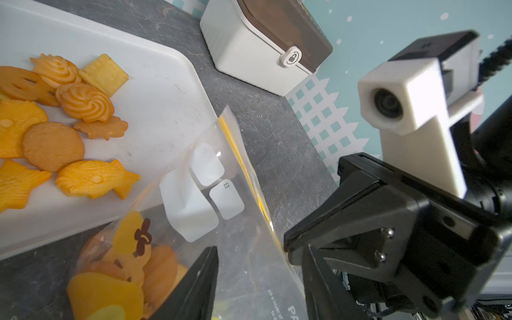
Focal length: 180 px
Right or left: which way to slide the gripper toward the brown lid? Right
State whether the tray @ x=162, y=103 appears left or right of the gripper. Left
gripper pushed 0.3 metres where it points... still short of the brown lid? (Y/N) Y
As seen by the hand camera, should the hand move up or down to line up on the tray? Up
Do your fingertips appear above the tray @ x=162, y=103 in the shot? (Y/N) N
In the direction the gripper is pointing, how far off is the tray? 0.227 metres
